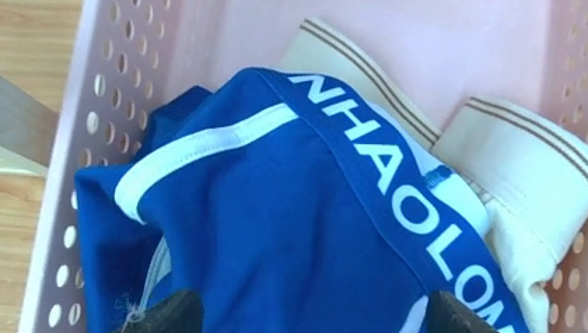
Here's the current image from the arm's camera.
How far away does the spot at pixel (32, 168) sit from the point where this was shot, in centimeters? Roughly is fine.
24

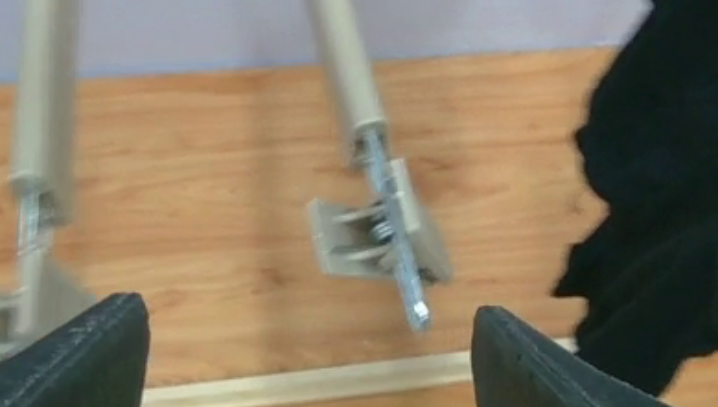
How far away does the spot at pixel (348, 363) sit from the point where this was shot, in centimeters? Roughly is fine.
66

